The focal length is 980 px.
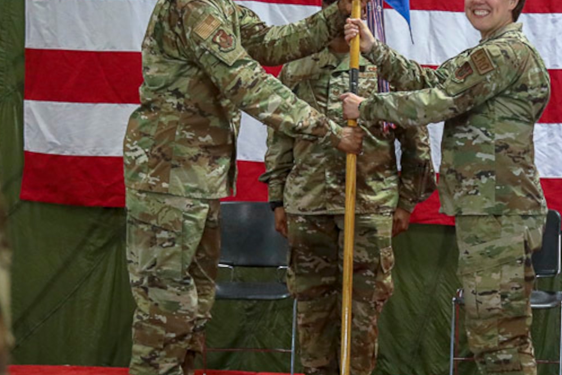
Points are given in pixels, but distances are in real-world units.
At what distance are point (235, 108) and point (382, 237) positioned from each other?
38.9 inches

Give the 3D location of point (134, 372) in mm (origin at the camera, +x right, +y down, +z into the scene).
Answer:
(-514, 651, 3516)

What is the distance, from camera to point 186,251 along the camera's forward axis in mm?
3460

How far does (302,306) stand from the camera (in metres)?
4.23

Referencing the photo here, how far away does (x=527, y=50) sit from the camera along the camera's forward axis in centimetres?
336

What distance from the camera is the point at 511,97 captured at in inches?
133

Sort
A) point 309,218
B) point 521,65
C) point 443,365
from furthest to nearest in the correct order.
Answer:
1. point 443,365
2. point 309,218
3. point 521,65

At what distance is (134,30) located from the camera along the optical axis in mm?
5487

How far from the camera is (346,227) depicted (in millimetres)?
3782

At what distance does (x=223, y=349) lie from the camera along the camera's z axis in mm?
5272

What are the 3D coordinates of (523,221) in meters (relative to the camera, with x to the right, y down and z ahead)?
(0.83, 0.12, 3.33)

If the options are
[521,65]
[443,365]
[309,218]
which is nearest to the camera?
[521,65]

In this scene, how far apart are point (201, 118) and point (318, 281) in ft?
3.40

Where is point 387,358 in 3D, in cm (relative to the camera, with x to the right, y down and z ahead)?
(59, 94, 542)

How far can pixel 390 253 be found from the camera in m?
4.22

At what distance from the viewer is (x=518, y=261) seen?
3327 mm

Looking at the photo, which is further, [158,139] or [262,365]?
[262,365]

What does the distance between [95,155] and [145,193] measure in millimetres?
2138

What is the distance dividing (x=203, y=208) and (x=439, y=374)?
2.41 metres

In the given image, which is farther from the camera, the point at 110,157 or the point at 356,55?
the point at 110,157

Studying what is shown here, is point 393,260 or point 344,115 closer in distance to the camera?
point 344,115

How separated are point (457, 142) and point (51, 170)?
2892 mm

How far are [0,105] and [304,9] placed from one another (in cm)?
184
